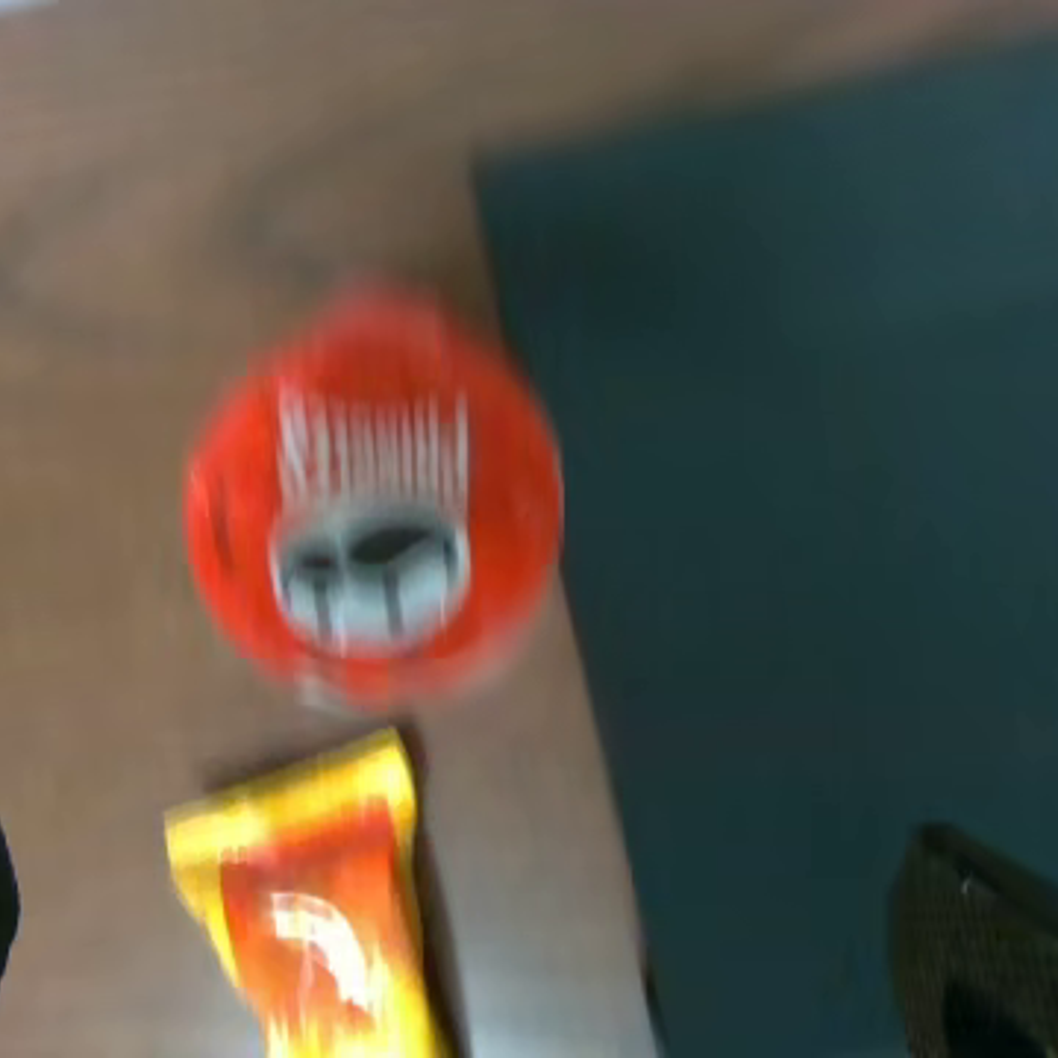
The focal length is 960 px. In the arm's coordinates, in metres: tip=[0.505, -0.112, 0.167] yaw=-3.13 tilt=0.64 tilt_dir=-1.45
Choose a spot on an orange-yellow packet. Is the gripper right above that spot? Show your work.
Orange-yellow packet: pixel (289, 850)
Going straight down, the gripper lands at: (490, 759)
Error right in the picture ≈ -0.051 m
Error up in the picture ≈ -0.021 m
Picture right, in the arm's axes = (cos(yaw), sin(yaw)) = (cos(-3.13), sin(-3.13)) = (-1.000, -0.012)
Picture up, in the arm's axes = (-sin(yaw), cos(yaw)) = (0.012, -1.000)
Move = error right · picture right + error up · picture up = -0.051 · (-1.000, -0.012) + (-0.021) · (0.012, -1.000) = (0.051, 0.022) m
Goal = tip + move = (0.505, -0.112) + (0.051, 0.022) = (0.556, -0.090) m
Length of the move = √(0.051² + 0.022²) = 0.056 m
Lined up (within 0.02 m)? 0.056 ≥ 0.02, so no
